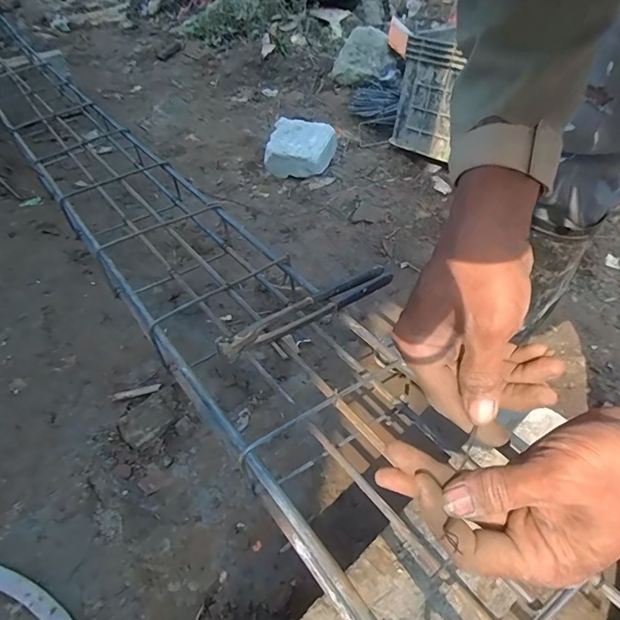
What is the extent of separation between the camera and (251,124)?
1612 millimetres

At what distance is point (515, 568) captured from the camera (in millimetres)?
226

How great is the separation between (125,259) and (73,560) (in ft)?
2.153

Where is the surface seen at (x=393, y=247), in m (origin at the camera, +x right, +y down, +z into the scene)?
(0.208, -0.155, 1.063)

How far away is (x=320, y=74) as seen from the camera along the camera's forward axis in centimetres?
184.7

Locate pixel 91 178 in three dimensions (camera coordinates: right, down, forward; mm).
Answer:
(-731, -439, 1436)

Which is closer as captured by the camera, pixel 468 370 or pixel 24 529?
pixel 468 370

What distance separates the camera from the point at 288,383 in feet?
2.540

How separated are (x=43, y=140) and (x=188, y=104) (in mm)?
585

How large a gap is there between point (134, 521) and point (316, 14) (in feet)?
8.383

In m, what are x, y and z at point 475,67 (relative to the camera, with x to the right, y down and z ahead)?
(0.110, -0.161, 0.285)

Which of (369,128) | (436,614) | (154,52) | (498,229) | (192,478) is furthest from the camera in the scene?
(154,52)

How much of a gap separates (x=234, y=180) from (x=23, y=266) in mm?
619

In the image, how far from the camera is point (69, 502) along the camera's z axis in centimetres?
61.8

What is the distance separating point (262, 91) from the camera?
71.90 inches

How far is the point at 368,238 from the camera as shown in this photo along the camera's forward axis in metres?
1.095

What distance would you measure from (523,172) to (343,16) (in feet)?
8.524

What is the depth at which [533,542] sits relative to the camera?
0.228 meters

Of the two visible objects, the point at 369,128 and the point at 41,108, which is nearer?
the point at 41,108

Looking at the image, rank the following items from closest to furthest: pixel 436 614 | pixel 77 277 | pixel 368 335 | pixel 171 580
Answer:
pixel 436 614, pixel 368 335, pixel 171 580, pixel 77 277

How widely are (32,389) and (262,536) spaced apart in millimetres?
500

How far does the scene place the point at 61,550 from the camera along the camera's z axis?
56.9 cm

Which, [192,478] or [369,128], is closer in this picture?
[192,478]
